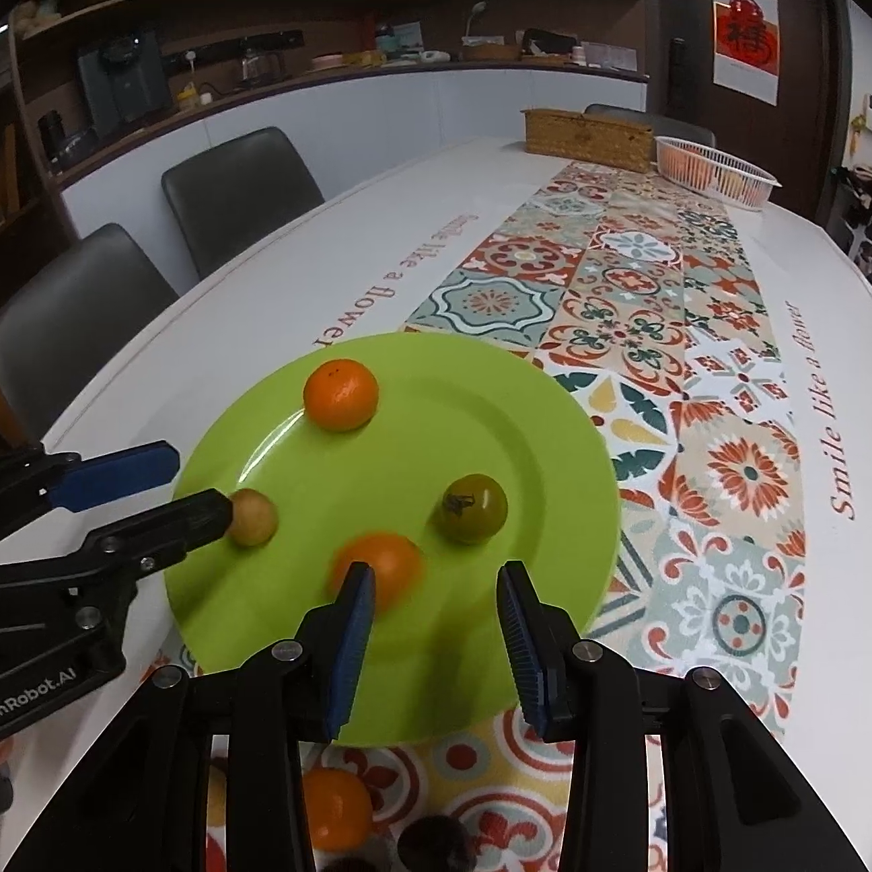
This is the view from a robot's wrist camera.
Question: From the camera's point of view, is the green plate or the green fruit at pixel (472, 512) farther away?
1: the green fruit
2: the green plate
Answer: 2: the green plate

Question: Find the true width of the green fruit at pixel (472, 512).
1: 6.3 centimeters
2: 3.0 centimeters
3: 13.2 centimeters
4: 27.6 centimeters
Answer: 2: 3.0 centimeters

